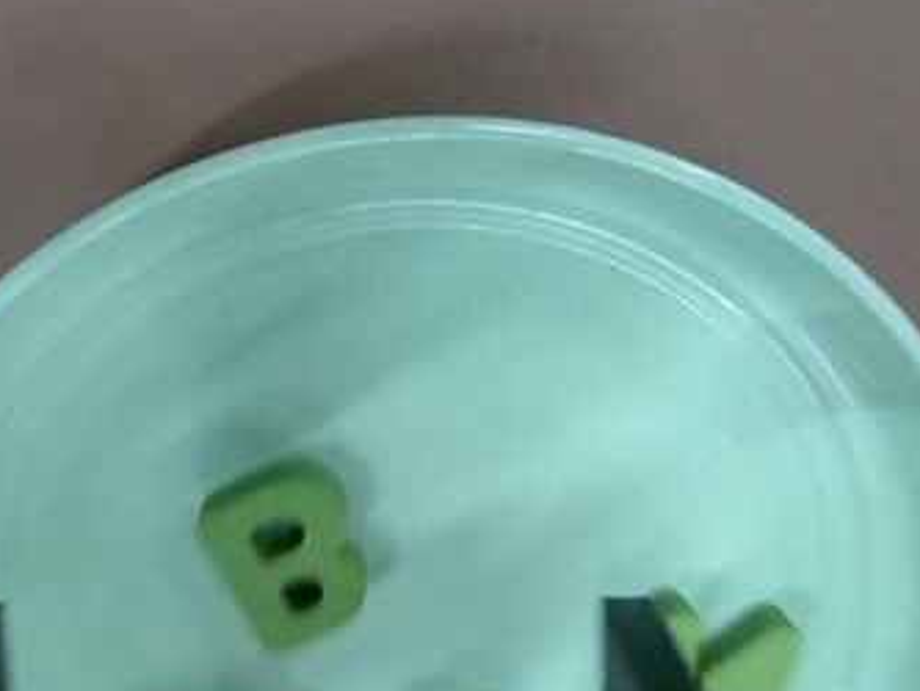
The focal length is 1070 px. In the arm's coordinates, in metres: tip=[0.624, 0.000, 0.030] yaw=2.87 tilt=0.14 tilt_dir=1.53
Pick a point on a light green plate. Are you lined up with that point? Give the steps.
Light green plate: at (578, 374)
Going straight down, the gripper lands at: (306, 543)
Gap right in the picture ≈ 0.049 m
Gap up in the picture ≈ 0.027 m
Picture right, in the arm's axes = (cos(yaw), sin(yaw)) = (cos(2.87), sin(2.87)) = (-0.963, 0.268)
Picture up, in the arm's axes = (-sin(yaw), cos(yaw)) = (-0.268, -0.963)
Move = gap right · picture right + gap up · picture up = 0.049 · (-0.963, 0.268) + 0.027 · (-0.268, -0.963) = (-0.054, -0.013) m
New position = tip + move = (0.624, 0.000) + (-0.054, -0.013) = (0.570, -0.013) m
Length of the move = √((-0.054)² + (-0.013)²) = 0.056 m
Lined up (within 0.02 m)? 0.056 ≥ 0.02, so no
